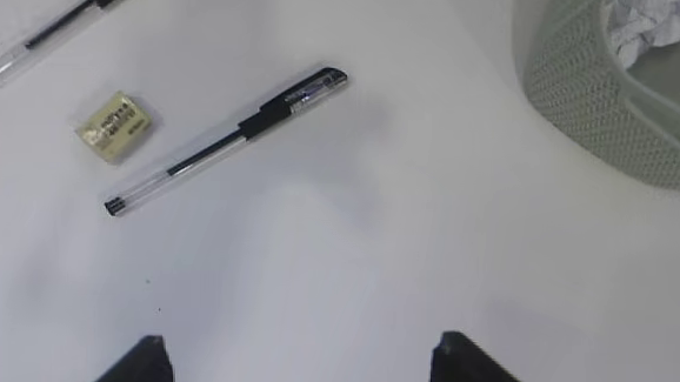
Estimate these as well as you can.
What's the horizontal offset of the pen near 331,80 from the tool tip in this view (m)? Right: 0.022 metres
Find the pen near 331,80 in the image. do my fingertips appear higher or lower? Lower
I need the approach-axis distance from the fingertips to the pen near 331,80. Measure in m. 0.231 metres
